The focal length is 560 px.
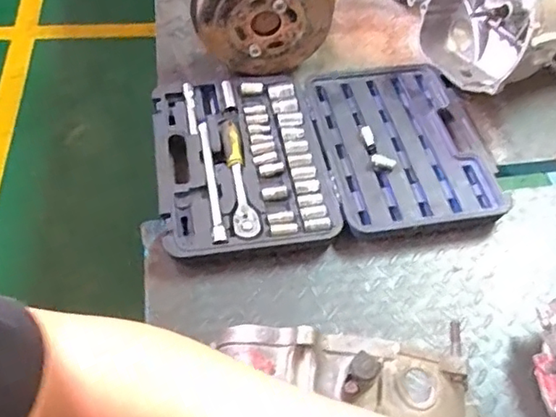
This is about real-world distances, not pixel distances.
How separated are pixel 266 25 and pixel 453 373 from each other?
0.695 metres

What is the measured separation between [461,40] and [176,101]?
641 millimetres

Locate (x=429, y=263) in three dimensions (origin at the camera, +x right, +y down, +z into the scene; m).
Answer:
(0.238, 0.086, 0.875)

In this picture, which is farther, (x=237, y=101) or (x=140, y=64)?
(x=140, y=64)

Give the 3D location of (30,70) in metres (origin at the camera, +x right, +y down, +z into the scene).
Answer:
(-0.914, -0.508, 2.051)

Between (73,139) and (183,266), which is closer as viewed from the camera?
(183,266)

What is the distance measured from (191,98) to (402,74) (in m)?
0.419

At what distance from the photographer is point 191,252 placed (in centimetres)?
80.4

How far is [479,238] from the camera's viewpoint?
906mm

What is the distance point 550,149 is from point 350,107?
0.374 metres

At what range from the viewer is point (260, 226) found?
839 millimetres

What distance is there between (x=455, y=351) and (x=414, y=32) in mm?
852

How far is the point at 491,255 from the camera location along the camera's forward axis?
889 millimetres

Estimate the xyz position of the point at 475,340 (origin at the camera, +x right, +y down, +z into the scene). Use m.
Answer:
(0.286, 0.192, 0.807)

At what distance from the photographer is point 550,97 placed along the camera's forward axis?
3.557 ft

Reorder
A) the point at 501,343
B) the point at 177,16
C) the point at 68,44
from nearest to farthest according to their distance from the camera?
1. the point at 501,343
2. the point at 177,16
3. the point at 68,44

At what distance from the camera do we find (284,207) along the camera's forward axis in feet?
2.838

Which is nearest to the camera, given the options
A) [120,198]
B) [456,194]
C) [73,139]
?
[456,194]

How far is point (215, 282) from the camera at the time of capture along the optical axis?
835mm

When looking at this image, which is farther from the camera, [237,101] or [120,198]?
[120,198]

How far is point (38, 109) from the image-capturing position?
6.812 ft

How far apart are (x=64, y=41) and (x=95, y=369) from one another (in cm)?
203.4

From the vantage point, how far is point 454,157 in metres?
0.970
